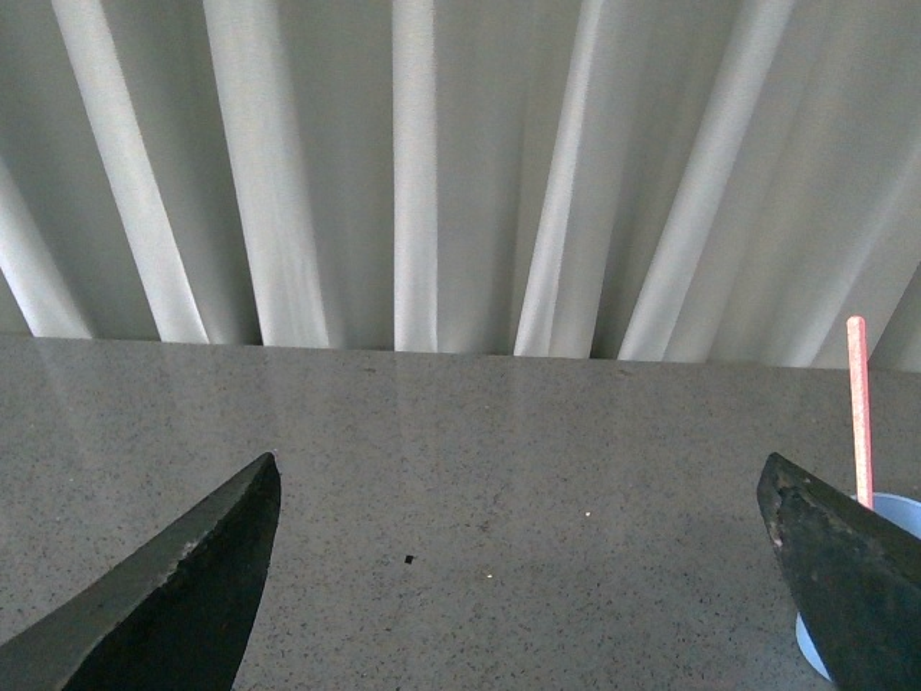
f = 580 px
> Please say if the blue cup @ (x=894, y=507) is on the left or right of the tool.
Right.
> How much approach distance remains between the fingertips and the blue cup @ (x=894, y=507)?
16.4 cm.
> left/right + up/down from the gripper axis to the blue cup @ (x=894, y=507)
24.4 cm to the right, 17.3 cm down.
